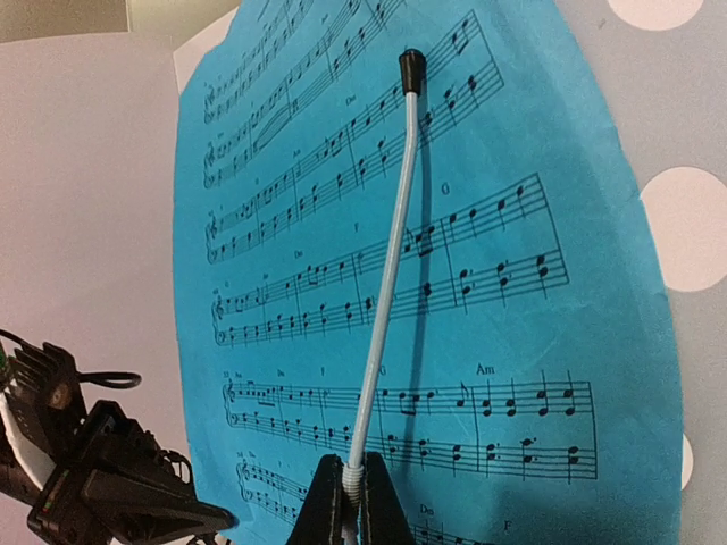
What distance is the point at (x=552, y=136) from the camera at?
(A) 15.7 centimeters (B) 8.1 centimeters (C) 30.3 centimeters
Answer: B
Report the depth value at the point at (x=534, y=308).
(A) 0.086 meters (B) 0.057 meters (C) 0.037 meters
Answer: A
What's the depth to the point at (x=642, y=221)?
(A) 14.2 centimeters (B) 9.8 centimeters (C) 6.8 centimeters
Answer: C
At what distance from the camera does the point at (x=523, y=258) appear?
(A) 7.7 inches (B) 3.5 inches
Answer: B
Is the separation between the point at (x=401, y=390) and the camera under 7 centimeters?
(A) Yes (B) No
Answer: B
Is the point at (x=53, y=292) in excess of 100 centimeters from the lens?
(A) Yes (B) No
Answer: B
